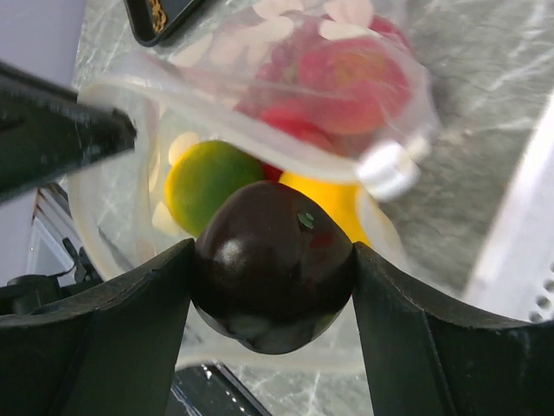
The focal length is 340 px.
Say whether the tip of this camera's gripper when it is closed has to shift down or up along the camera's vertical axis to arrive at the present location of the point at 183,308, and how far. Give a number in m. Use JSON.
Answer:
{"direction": "down", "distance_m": 0.018}

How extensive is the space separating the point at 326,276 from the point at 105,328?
73 mm

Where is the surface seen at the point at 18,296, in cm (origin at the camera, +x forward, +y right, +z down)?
(40.3, -31.7, 10.9)

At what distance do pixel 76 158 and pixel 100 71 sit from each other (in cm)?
47.5

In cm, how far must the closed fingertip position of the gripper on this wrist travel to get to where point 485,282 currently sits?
11.5

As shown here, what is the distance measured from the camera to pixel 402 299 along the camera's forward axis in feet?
0.27

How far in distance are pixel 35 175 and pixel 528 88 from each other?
0.28 m

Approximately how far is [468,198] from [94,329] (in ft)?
0.82

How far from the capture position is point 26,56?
0.53 m

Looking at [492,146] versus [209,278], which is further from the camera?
[492,146]

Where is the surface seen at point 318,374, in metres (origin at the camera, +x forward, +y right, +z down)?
(0.324, 0.034, 0.161)

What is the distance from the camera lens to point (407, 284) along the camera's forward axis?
9.4 centimetres

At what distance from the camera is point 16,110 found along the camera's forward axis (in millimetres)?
113

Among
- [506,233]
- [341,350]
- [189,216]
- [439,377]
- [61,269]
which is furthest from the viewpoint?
[61,269]

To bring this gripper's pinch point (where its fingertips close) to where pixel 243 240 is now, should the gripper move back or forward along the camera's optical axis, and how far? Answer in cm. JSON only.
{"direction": "back", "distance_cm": 3.2}

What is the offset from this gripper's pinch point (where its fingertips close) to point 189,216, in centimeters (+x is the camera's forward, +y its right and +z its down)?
(8.3, -5.9, -1.1)

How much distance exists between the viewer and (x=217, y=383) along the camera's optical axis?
0.40 metres

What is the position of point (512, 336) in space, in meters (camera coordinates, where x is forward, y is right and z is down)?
(0.043, 0.029, 0.017)

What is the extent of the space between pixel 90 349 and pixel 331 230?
8.8 cm

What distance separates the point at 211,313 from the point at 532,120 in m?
0.24

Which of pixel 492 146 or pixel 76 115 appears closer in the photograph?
pixel 76 115

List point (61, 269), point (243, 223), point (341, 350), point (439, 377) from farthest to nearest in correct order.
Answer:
point (61, 269) → point (341, 350) → point (243, 223) → point (439, 377)

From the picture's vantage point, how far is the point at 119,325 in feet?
0.25

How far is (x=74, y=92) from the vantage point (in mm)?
126

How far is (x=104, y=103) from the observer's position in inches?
5.02

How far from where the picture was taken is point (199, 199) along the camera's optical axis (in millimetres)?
229

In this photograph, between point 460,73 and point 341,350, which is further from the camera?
point 341,350
